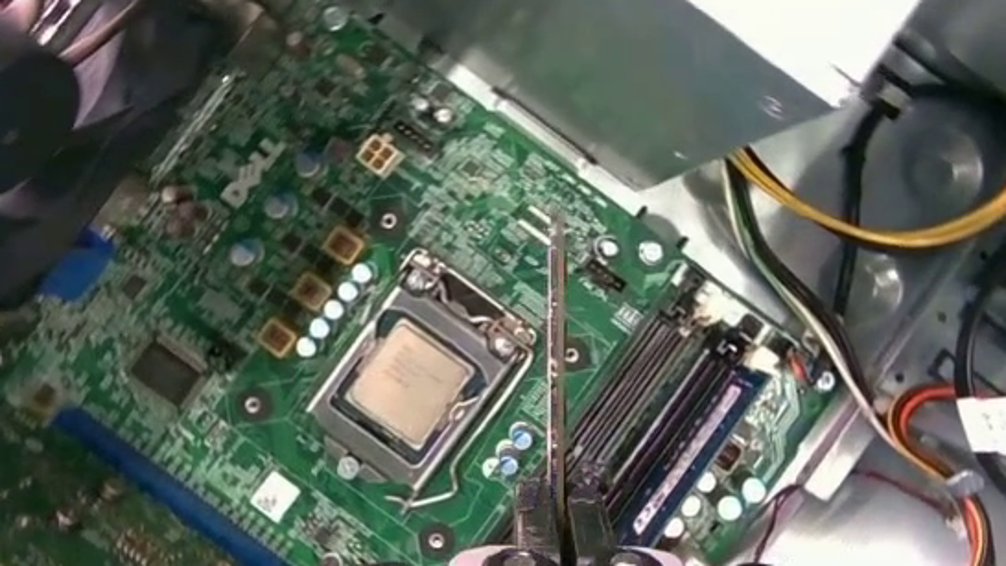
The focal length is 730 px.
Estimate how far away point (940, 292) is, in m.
0.25
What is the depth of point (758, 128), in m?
0.13
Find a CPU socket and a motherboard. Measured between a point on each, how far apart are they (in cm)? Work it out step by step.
CPU socket: at (432, 362), depth ≈ 23.5 cm
Motherboard: at (288, 395), depth ≈ 24.0 cm
Gap in the image plane ≈ 4.9 cm
Depth gap = 24.0 - 23.5 = 0.5 cm
Distance = √(gap in the image plane² + depth gap²) = √(4.9² + 0.5²) = 4.9 cm
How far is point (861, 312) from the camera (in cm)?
25.7
